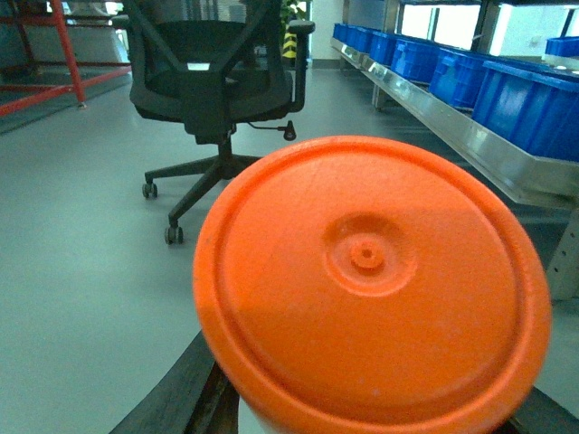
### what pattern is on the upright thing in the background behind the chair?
yellow and black stripes

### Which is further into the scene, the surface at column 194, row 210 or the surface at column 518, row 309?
surface at column 194, row 210

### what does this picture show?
a round orange object with a small knob in its center is held up close to the camera, with an office chair and a row of blue bins behind it.

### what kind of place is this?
it looks like an indoor warehouse or workshop with a smooth grey floor.

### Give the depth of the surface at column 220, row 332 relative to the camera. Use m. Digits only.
0.06

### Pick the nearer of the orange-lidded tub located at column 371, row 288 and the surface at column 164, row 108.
orange-lidded tub located at column 371, row 288

